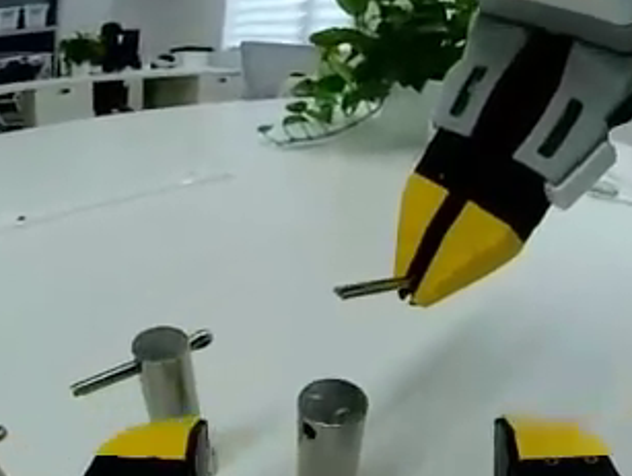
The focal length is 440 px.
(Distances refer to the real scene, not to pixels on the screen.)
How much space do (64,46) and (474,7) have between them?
319.5 centimetres

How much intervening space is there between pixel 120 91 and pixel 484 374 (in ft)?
12.486

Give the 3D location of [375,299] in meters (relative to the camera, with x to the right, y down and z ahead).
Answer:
(0.040, 0.041, 0.289)

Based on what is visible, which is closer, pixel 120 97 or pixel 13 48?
pixel 120 97

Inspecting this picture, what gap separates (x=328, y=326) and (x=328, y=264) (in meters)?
0.080

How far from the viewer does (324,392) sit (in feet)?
0.389

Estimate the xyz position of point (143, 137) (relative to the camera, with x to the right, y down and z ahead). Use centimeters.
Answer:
(-31.0, -17.8, 72.3)

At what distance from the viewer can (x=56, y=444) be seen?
6.05 inches

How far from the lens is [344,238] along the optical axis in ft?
1.247

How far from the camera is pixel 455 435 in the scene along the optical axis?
180 mm

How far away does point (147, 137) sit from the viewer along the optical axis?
72.6 centimetres

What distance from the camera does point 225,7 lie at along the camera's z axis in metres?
4.065

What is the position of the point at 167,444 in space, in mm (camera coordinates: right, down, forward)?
(-36, 49, 92)

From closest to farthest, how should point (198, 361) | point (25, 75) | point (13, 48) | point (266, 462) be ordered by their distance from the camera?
point (266, 462)
point (198, 361)
point (25, 75)
point (13, 48)

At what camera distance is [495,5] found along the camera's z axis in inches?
5.90

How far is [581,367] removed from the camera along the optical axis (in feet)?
0.731

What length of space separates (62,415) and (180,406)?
3.41 inches

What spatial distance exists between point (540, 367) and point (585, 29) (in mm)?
186

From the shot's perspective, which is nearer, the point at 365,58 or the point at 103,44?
the point at 365,58

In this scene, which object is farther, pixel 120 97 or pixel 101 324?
pixel 120 97

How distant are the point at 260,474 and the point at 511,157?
15.7cm

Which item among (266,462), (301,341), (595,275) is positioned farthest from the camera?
(595,275)

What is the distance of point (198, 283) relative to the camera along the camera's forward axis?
292 mm
